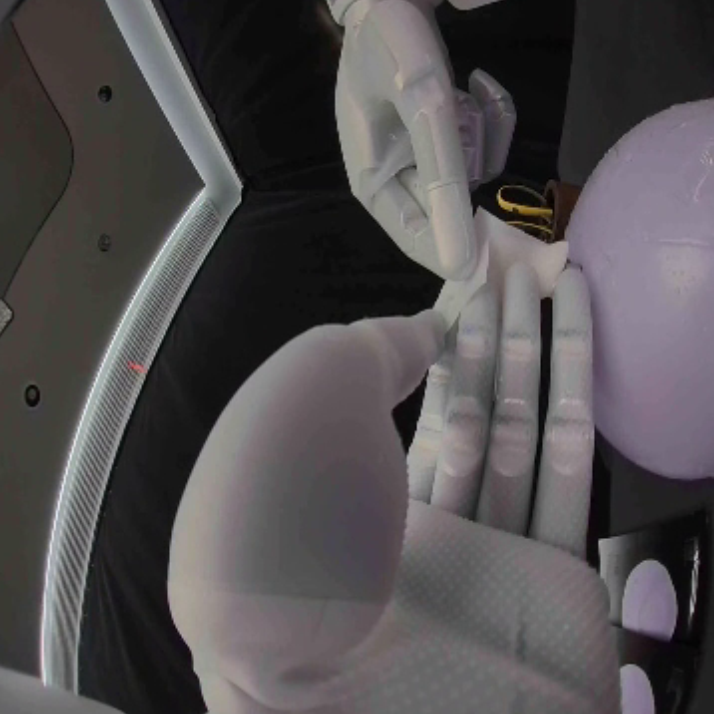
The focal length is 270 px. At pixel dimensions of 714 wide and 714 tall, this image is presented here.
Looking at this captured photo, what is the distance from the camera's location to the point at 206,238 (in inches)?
50.62

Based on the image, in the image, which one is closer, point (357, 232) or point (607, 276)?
point (607, 276)

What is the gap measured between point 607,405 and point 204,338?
4.033ft

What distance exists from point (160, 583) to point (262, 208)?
4.508 ft

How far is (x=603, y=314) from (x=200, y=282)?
4.844ft

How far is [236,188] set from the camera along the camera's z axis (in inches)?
52.24

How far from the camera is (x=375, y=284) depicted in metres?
0.824

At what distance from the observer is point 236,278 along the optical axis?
1109 millimetres

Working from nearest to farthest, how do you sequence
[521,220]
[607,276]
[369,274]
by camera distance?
[607,276] < [521,220] < [369,274]

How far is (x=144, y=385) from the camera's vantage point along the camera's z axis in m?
1.080

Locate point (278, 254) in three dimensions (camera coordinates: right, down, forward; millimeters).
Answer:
(-323, -336, 1051)

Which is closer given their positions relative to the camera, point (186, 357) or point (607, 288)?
point (607, 288)

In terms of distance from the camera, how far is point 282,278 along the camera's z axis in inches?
38.96

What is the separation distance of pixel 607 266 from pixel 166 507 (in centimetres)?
118.8

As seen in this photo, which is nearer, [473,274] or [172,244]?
[473,274]

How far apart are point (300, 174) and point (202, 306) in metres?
0.662

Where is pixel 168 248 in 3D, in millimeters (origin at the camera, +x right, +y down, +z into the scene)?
(-935, -437, 1121)

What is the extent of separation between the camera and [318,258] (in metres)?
0.952

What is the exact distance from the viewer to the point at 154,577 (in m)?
0.699

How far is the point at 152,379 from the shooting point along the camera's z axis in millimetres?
1074

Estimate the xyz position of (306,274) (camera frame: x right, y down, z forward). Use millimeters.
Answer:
(-184, -239, 948)

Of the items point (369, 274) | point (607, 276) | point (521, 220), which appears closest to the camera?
point (607, 276)

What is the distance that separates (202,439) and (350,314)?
629 mm
